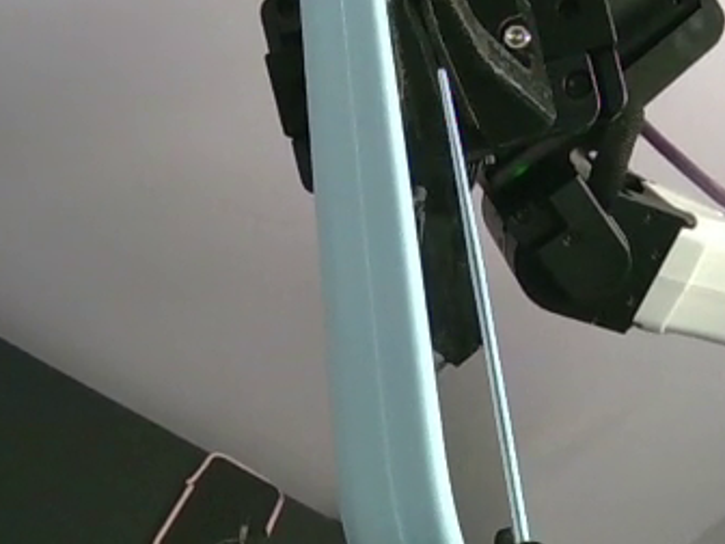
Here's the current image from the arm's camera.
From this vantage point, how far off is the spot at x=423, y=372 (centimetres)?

9.2 centimetres.

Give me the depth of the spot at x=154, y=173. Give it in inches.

29.6 inches.

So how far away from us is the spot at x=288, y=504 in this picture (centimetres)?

75.3 centimetres.

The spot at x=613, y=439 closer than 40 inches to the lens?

Yes.

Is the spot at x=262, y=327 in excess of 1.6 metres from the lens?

No.

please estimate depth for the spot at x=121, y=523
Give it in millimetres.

628 millimetres.

